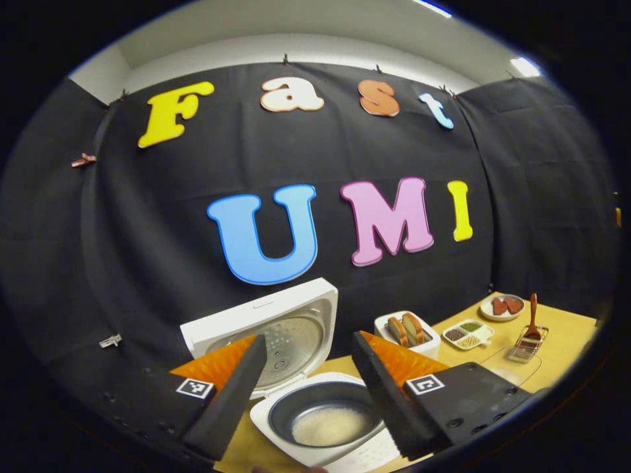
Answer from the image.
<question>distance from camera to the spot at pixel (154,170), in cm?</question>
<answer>about 51.3 centimetres</answer>
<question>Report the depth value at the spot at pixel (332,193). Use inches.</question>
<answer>about 26.1 inches</answer>
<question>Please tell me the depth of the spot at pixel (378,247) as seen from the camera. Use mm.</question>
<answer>about 703 millimetres</answer>
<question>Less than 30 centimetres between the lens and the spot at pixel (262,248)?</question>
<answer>no</answer>
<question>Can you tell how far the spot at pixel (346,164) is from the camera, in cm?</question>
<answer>about 67.7 centimetres</answer>
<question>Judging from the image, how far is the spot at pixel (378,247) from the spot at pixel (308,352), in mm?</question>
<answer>about 476 millimetres</answer>
